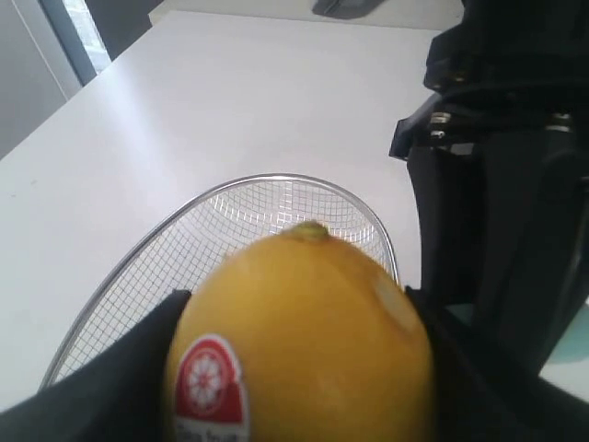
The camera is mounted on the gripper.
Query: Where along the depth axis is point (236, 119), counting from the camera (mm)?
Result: 583 mm
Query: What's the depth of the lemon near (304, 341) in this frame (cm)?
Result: 7.9 cm
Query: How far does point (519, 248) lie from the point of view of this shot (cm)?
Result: 11.4 cm
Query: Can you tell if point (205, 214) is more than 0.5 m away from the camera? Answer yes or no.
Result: no
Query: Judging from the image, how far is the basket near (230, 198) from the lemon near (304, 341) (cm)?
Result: 32.3 cm
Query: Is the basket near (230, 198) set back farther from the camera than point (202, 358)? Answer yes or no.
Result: yes
